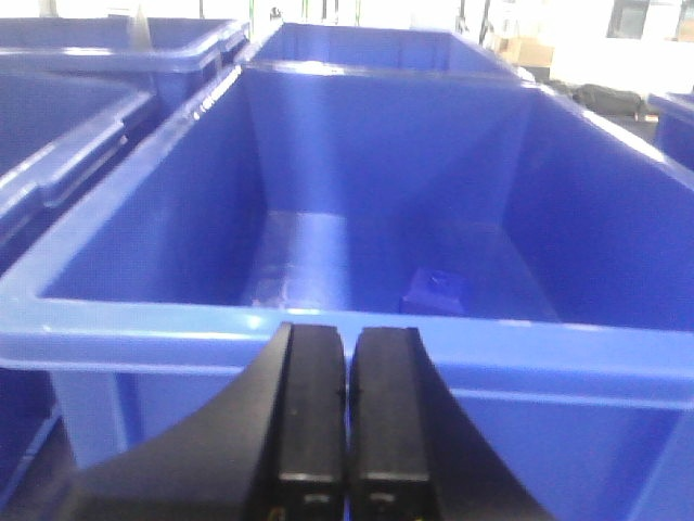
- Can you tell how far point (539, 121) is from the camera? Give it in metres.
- roughly 0.568 metres
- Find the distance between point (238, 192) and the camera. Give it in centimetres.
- roughly 53.7 centimetres
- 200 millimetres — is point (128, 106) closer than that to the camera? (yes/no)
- no
